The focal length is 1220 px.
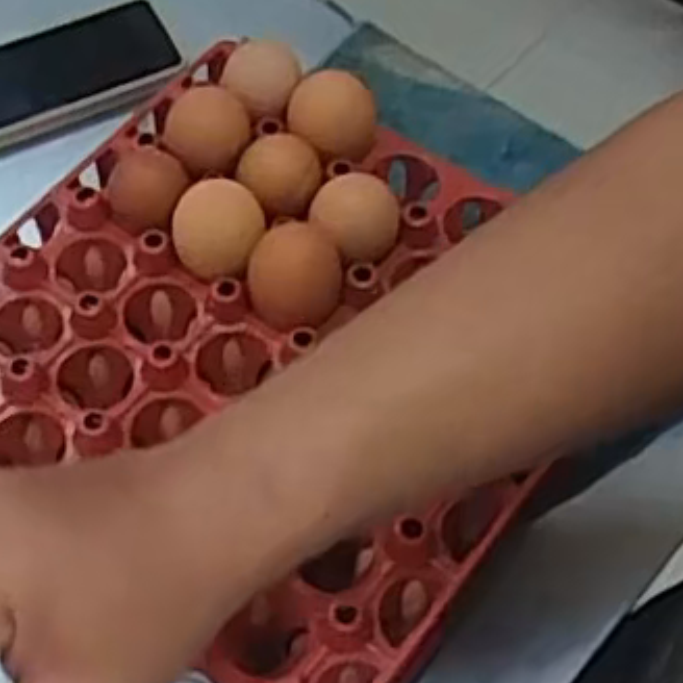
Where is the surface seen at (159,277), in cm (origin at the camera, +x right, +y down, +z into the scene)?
(-9.1, -3.2, 60.3)

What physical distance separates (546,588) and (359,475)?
29.1cm

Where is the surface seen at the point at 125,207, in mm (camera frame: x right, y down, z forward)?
(-109, -68, 609)

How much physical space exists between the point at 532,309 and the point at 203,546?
121 mm

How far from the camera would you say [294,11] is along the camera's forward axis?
839 millimetres

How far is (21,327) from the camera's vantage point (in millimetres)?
604

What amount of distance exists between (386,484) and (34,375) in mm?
247

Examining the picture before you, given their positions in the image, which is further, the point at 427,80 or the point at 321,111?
the point at 427,80

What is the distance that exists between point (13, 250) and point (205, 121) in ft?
0.39

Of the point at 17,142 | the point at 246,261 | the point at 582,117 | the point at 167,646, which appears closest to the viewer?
the point at 167,646

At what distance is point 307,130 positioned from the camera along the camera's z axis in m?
0.64

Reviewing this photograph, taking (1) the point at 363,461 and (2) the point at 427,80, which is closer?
(1) the point at 363,461

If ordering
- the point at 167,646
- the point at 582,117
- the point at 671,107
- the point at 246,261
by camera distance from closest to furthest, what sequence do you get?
the point at 167,646, the point at 671,107, the point at 246,261, the point at 582,117

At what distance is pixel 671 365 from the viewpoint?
0.40m

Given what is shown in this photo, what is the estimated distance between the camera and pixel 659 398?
405mm

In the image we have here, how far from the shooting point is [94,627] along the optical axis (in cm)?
33.7

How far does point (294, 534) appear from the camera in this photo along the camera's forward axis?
362 mm

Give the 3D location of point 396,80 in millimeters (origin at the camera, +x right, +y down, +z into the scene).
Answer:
(35, -170, 798)

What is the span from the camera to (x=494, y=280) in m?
0.38

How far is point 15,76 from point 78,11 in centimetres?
7.5

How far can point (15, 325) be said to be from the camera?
603mm

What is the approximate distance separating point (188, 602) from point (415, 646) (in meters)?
0.19
